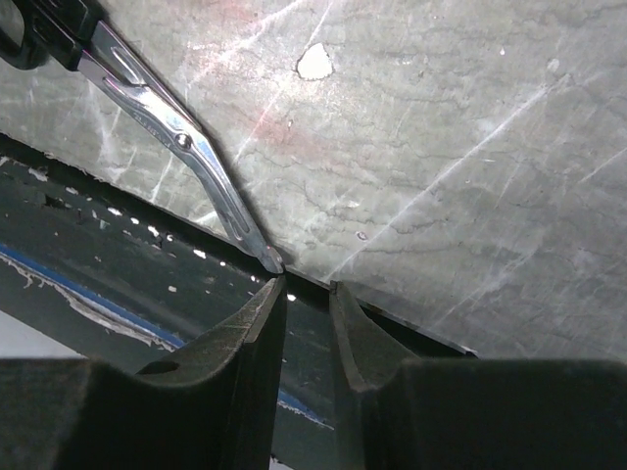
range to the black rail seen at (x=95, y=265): 20 centimeters
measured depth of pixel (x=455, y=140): 11 centimeters
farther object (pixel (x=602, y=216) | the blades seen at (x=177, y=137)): the blades seen at (x=177, y=137)
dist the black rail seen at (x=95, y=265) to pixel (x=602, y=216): 20 centimeters
